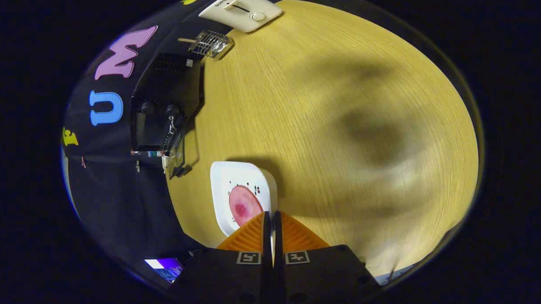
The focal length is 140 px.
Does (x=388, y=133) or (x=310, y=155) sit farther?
(x=310, y=155)

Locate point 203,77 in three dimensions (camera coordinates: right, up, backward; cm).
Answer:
(-21.7, 27.4, -36.2)

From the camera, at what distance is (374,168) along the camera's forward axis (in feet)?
0.35

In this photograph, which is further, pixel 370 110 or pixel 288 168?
pixel 288 168

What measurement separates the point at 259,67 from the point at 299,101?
0.12 m

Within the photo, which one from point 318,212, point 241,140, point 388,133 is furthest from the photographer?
point 241,140

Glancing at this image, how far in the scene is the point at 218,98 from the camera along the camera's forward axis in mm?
286

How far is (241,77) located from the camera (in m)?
0.23

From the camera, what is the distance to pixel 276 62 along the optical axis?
0.586 ft

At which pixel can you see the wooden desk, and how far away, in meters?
(341, 100), 0.126 meters

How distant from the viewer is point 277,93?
7.08 inches

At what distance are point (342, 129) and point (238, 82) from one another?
0.694ft

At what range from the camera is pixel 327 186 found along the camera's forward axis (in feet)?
0.46

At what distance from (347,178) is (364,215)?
5.2cm

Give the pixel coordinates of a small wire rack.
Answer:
(211, 43)

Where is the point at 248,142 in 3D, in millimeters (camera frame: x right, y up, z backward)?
(-34, 16, -218)

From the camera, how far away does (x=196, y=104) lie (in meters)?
0.33

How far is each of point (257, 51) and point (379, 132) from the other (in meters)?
0.26

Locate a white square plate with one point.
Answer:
[241, 178]

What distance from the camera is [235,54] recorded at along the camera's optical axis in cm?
25.4

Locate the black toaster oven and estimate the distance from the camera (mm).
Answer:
(164, 105), 262 mm
